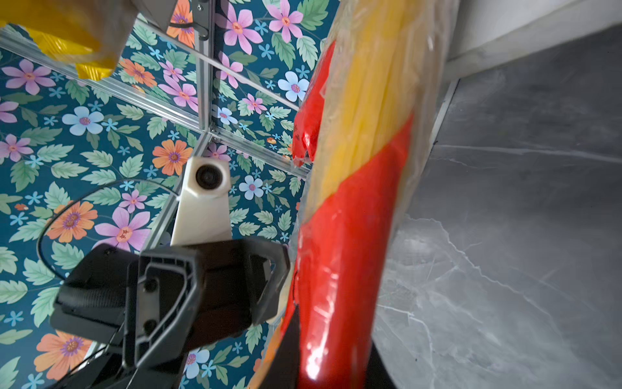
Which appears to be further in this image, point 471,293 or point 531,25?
point 471,293

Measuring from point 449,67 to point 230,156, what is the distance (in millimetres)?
830

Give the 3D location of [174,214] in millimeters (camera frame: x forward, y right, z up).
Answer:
(666, -465, -77)

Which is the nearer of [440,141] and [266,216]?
[440,141]

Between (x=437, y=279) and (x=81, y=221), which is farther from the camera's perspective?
(x=81, y=221)

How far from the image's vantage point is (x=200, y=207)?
0.635 ft

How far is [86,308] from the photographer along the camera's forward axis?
19.0 centimetres

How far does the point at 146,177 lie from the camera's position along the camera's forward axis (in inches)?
26.46

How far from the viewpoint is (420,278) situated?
9.97 inches

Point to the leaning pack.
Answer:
[339, 252]

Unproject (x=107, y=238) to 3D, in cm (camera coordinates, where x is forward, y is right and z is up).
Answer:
(59.6, -60.0, -13.2)

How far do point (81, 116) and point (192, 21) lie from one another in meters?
0.49

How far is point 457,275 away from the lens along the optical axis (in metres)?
0.22

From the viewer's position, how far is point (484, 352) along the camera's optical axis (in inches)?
6.97

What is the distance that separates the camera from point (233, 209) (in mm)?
770

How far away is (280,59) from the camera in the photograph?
1.640 feet

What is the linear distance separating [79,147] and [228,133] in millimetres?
396

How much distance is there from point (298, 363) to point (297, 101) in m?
0.60
